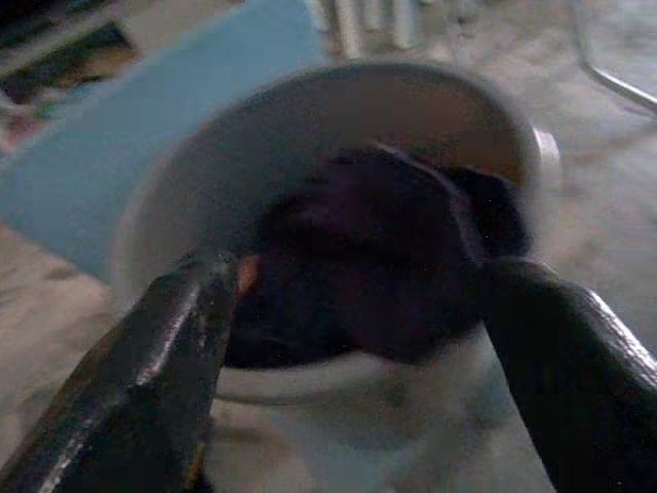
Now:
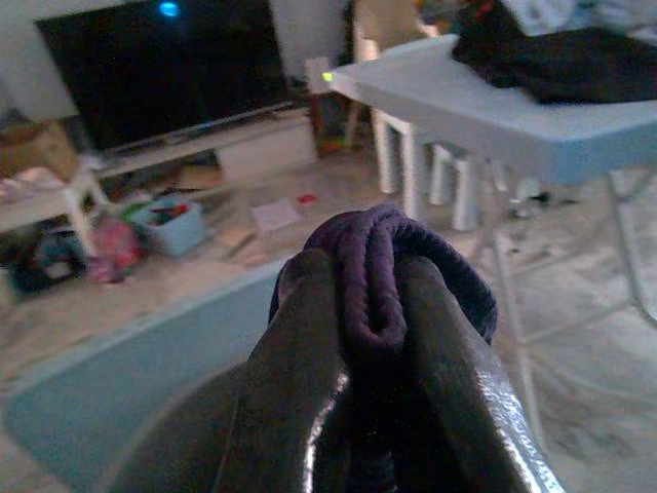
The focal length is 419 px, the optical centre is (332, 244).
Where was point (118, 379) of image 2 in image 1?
[83, 135]
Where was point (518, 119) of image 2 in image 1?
out of view
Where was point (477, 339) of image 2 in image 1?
on the gripper
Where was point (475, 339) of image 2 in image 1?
on the gripper
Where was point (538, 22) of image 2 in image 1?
out of view
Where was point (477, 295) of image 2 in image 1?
on the gripper
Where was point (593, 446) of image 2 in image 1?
[554, 197]
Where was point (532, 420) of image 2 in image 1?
hidden
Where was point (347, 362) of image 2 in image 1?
on the gripper
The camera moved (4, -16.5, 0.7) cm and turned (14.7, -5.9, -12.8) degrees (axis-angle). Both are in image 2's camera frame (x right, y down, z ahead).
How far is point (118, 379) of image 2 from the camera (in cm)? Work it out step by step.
Match in image 1: (83, 135)
Lens distortion: small
Without the rotation = (83, 135) rotated by (-14.7, 5.9, 12.8) degrees = (163, 204)
Parallax in y = 204 - 379 = -175 px
Pixels from centre = 204 - 244 = -40 px
Depth = (focal length * move down - pixels from centre * move ahead) / parallax = (419 * (-16.5) - (-40) * 0.7) / (-175) = (-6913.5 - (-28)) / (-175) = -6885.5 / (-175) = 39.3 cm
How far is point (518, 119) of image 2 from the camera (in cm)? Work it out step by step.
Match in image 1: out of view, so can't triangulate
Depth ≈ 42.4 cm
